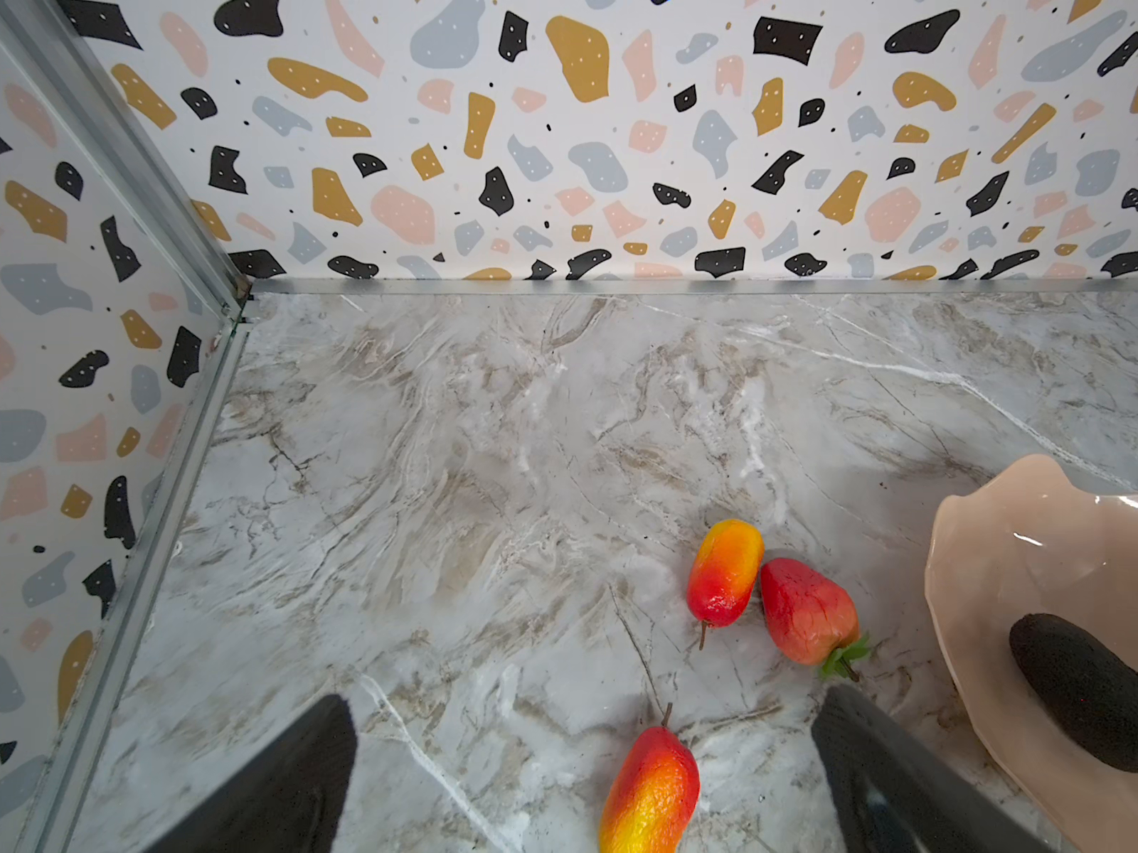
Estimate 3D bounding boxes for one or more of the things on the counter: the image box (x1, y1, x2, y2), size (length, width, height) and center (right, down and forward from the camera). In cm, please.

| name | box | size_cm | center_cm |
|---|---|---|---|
| red yellow mango | [687, 520, 765, 635] | [7.1, 4.2, 4.1] | [11.0, 10.3, 34.3] |

